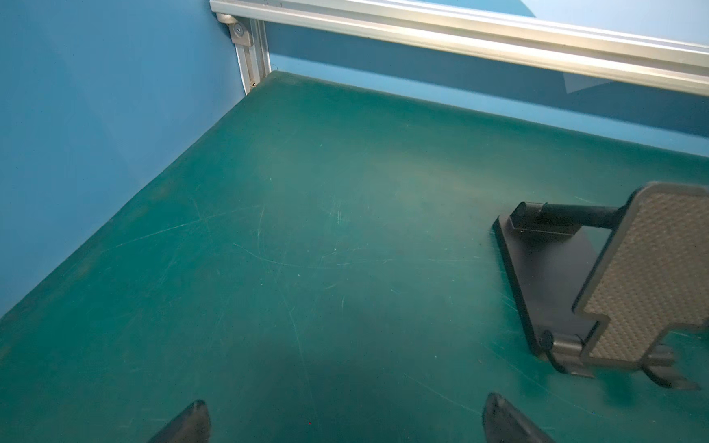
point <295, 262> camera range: 7.7 inches
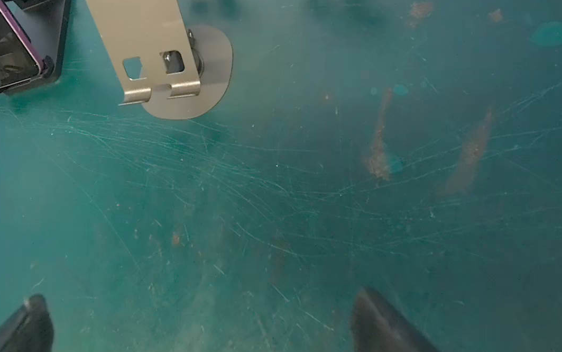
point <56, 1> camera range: 12.2 inches
